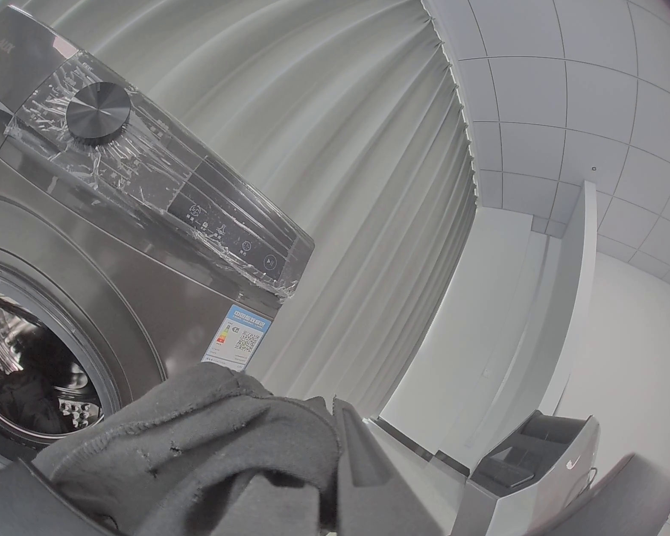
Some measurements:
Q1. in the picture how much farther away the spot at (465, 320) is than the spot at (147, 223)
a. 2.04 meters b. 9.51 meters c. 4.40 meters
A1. a. 2.04 meters

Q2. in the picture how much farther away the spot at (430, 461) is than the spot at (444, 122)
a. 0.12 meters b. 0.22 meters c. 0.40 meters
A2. b. 0.22 meters

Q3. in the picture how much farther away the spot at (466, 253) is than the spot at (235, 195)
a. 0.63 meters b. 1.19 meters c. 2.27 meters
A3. c. 2.27 meters

